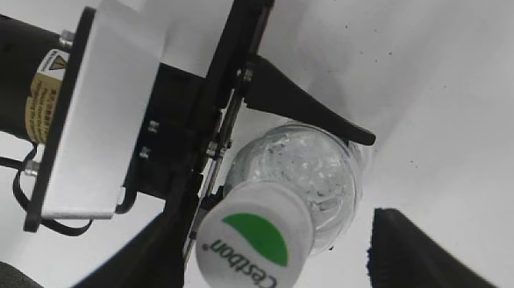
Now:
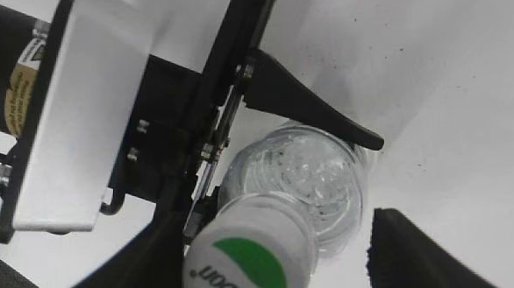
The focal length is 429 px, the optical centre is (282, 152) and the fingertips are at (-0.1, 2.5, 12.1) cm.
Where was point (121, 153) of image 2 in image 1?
[136, 151]
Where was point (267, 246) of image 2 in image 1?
[271, 220]
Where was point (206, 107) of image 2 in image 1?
[210, 109]
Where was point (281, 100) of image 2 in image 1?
[280, 100]
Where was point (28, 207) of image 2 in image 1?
[56, 196]
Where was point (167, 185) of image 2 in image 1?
[175, 181]
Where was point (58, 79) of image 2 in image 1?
[82, 82]
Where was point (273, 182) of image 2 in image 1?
[274, 178]
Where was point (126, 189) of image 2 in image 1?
[138, 188]
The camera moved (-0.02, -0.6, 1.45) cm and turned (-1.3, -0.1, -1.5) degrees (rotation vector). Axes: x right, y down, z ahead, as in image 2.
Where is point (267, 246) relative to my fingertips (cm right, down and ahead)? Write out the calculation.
Same point in image 1: (271, 220)
Lens distortion: small
Without the rotation = (271, 220) rotated by (1.3, 0.1, 1.5) degrees = (270, 210)
Shift in y = 210 - 246 = -36 px
Pixels from centre = 210 - 152 = 58 px
Depth = (focal length * move down - pixels from centre * move ahead) / shift = (429 * (-0.6) - 58 * 1.45) / (-36) = (-257.4 - 84.1) / (-36) = -341.5 / (-36) = 9.5 cm
Right of the camera = (x - centre x) * depth / focal length = (267 - 282) * 9.5 / 429 = -0.3 cm
Down from the camera = (y - centre y) * depth / focal length = (246 - 152) * 9.5 / 429 = 2.1 cm
Offset = (right, down, depth) - fingertips = (-0.3, 2.1, 9.5) - (-0.1, 2.5, 12.1) = (-0.2, -0.4, -2.6) cm
Between the fingers? maybe
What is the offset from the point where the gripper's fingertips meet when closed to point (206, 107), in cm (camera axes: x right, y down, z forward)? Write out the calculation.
Same point in image 1: (210, 109)
Lens distortion: small, but the point shifts too little to triangulate reliably
Estimated depth: about 17.5 cm
Right of the camera = (x - centre x) * depth / focal length = (206 - 282) * 17.5 / 429 = -3.1 cm
Down from the camera = (y - centre y) * depth / focal length = (107 - 152) * 17.5 / 429 = -1.8 cm
Offset = (right, down, depth) - fingertips = (-3.1, -1.8, 17.5) - (-0.1, 2.5, 12.1) = (-3.0, -4.3, 5.4) cm
Between the fingers? no
